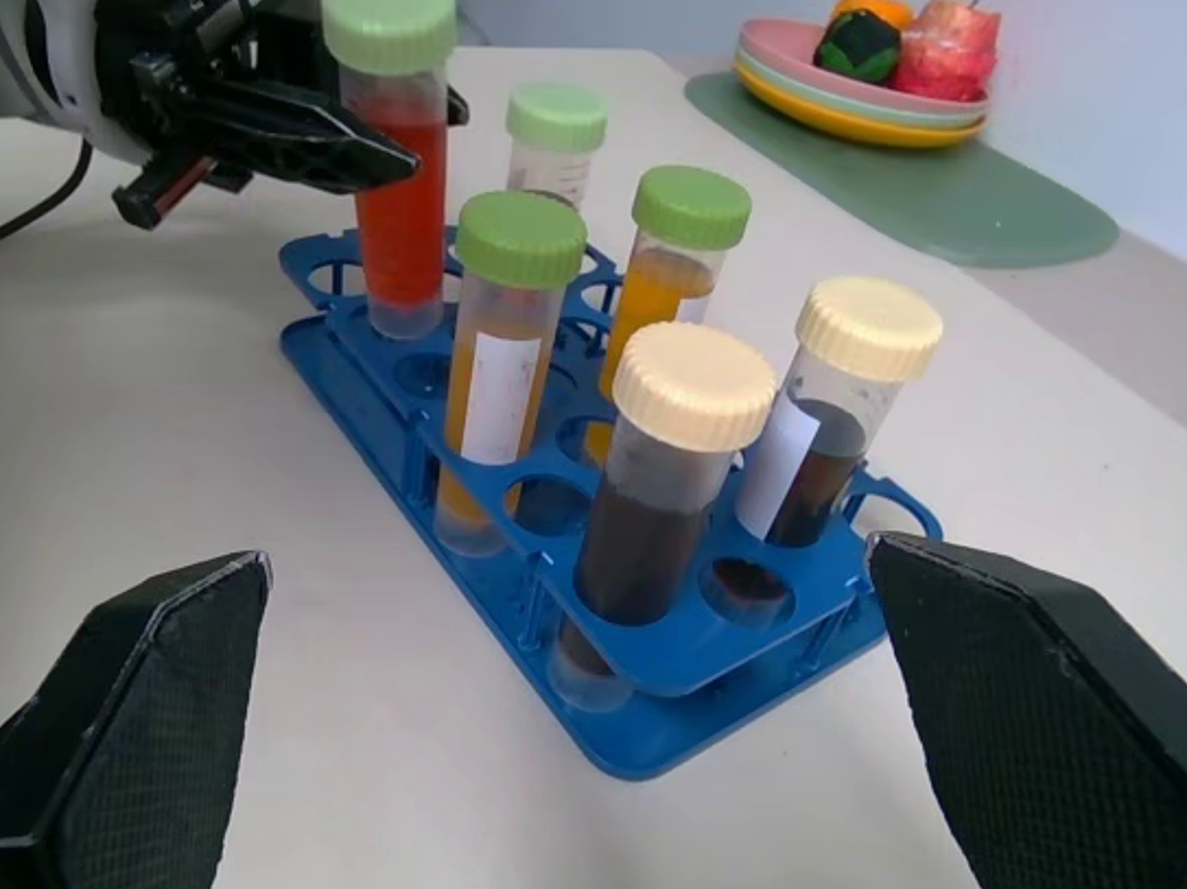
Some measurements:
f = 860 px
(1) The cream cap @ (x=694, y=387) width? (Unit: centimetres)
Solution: My estimate is 3.3 centimetres.
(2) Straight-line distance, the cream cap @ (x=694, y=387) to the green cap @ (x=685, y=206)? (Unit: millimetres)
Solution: It's about 93 millimetres.
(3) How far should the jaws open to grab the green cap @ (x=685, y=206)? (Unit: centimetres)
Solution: About 3.3 centimetres, judging by the image.
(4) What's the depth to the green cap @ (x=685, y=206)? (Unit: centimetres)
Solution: Its depth is about 24.6 centimetres.
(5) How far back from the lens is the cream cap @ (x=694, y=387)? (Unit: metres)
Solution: It's roughly 0.178 metres from the lens.
